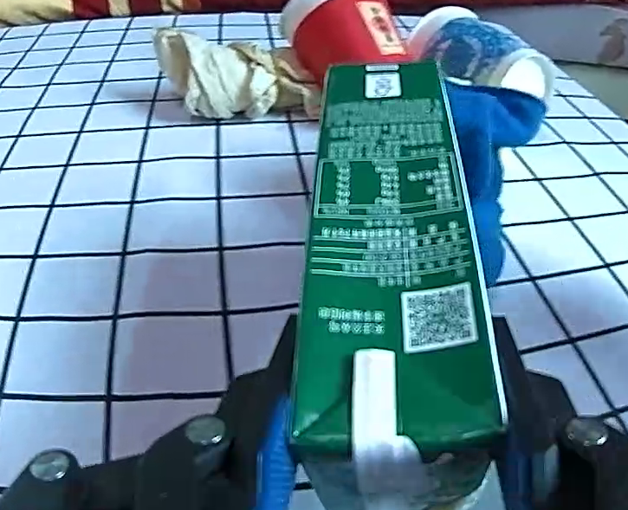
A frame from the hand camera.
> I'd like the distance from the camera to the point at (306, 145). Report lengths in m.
0.305
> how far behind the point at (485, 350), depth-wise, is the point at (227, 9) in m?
0.420
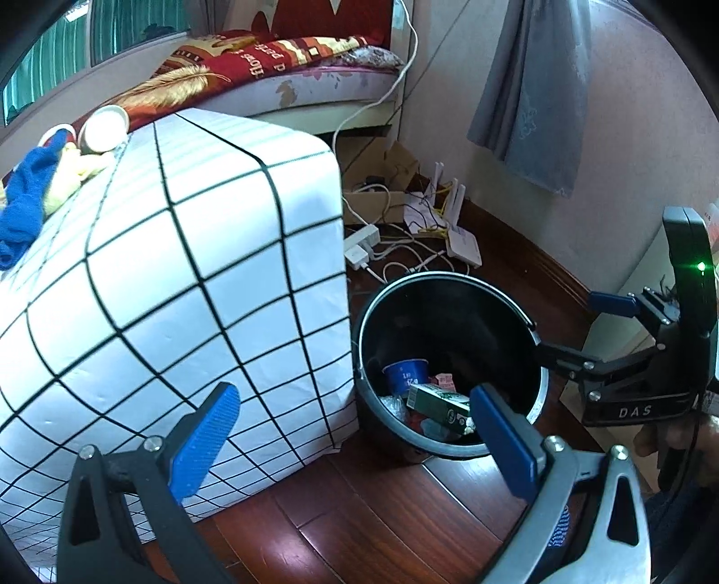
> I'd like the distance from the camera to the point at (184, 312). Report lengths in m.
0.112
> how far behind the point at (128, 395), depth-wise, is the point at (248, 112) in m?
0.412
